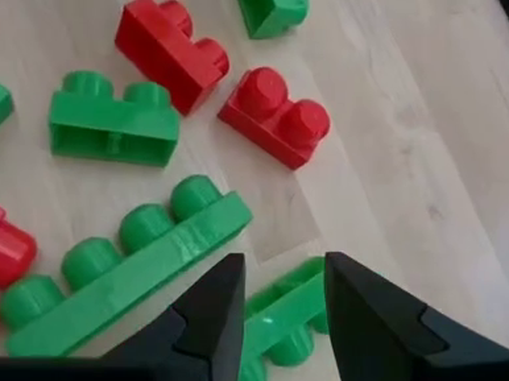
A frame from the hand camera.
Input: Is the long green bar within a radius of 0.16 m around the gripper fingertips?
1: No
2: Yes
Output: 2
Input: How deep is the small green brick relative to the fingertips, in the gripper's pointing direction?
1: 0.088 m
2: 0.153 m
3: 0.265 m
4: 0.051 m
Output: 1
Input: From the wrist camera's point of view, how high or low is the small green brick relative to the gripper's aim?
1: down by 0.080 m
2: up by 0.080 m
Output: 1
